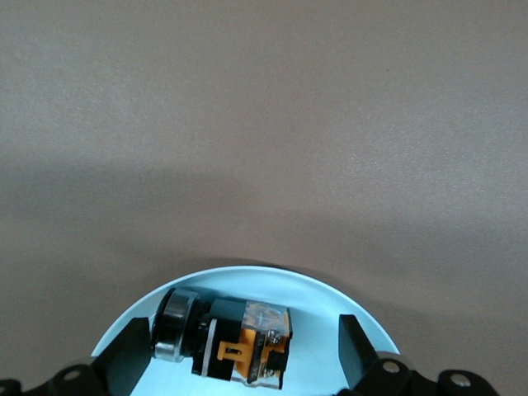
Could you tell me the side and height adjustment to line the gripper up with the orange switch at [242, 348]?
1 mm left, 6 mm down.
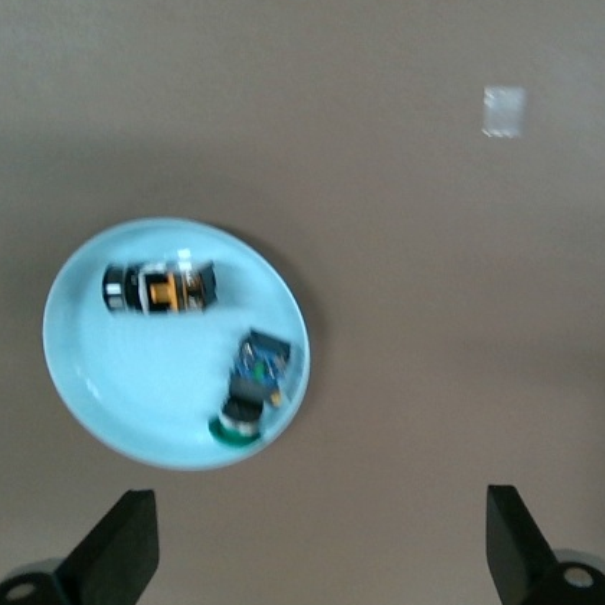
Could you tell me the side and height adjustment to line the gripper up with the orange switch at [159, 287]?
120 mm left, 45 mm up.
